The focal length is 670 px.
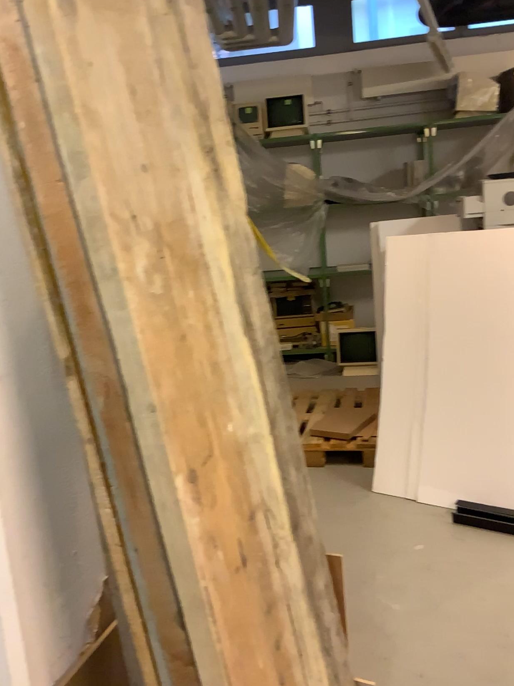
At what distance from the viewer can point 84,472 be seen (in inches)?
43.5

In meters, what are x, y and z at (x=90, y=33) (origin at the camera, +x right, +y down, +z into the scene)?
(-0.24, -0.46, 0.96)

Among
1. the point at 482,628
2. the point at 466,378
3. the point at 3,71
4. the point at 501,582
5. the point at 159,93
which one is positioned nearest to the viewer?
the point at 3,71

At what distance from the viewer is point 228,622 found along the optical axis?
1.08m

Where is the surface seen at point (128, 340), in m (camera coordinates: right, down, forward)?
(-0.19, 0.00, 0.99)

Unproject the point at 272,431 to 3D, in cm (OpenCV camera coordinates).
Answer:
(3, 18, 135)

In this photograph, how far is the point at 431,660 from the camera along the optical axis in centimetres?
228

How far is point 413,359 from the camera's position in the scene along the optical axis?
356 centimetres

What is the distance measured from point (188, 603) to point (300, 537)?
409 millimetres

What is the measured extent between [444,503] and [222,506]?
8.39ft

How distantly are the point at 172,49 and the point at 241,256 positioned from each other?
412 mm

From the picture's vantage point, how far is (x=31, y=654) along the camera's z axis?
125cm

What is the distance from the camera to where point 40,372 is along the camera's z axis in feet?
4.13

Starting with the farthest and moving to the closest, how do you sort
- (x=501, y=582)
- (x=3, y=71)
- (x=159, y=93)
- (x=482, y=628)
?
(x=501, y=582) → (x=482, y=628) → (x=159, y=93) → (x=3, y=71)

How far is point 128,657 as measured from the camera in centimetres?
143

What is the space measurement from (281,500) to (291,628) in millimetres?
294

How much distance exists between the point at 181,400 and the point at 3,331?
36cm

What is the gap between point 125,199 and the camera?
99 centimetres

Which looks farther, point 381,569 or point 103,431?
point 381,569

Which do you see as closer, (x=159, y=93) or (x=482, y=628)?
(x=159, y=93)

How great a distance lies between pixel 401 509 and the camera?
3387 mm

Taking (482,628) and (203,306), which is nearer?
(203,306)

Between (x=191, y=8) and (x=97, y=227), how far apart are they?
0.64 m
